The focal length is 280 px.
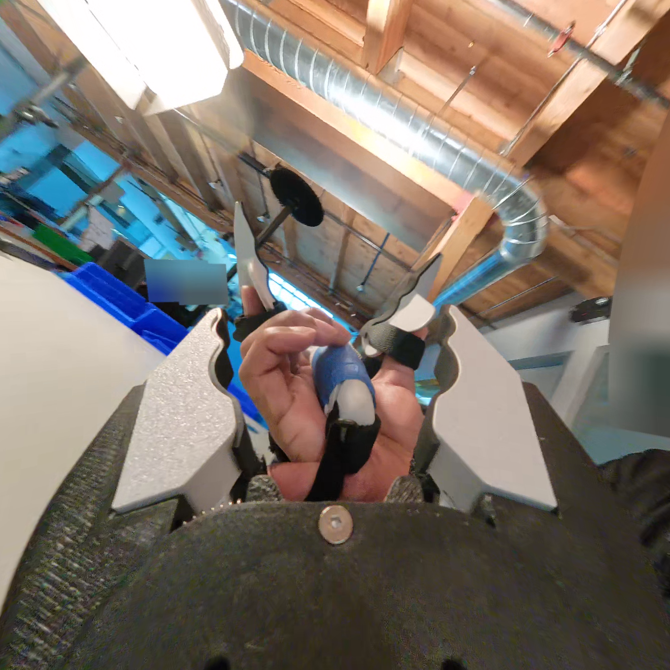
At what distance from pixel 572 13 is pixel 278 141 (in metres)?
2.015

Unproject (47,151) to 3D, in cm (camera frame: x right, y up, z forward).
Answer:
(-509.4, 324.0, 497.7)

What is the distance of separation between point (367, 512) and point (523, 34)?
2.745m

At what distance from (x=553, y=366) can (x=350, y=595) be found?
299.9 centimetres

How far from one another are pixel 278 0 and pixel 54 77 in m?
2.833

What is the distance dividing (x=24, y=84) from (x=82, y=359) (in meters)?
7.207

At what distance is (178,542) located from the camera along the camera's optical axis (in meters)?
0.048

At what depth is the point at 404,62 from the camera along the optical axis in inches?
86.56

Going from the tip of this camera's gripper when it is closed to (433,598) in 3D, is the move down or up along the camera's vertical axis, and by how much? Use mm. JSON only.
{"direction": "down", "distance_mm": 56}

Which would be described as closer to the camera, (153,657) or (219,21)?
(153,657)

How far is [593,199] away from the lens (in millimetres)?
2170

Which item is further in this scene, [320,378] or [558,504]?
[320,378]

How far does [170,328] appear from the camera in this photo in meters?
0.802

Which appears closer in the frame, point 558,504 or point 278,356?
point 558,504

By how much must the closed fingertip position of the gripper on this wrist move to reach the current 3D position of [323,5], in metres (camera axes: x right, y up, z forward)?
(-0.092, 2.560, 2.047)

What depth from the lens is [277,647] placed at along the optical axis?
0.038 m

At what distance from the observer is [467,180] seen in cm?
178.4

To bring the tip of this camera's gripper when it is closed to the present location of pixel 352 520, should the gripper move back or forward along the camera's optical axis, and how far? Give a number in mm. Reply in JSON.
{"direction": "back", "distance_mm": 101}

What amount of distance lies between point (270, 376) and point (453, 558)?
10.7 centimetres

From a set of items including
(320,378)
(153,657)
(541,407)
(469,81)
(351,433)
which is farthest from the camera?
(469,81)

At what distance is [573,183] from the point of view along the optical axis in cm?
216.9

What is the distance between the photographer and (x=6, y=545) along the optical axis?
0.350 feet

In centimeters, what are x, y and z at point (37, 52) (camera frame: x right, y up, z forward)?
(-439.2, 417.5, 415.5)

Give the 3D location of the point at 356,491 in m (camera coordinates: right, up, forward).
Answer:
(0.010, -0.071, 0.128)

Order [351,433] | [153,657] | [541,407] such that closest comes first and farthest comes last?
[153,657], [541,407], [351,433]

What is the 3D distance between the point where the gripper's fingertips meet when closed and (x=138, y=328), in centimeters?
72.0

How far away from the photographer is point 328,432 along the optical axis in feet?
0.420
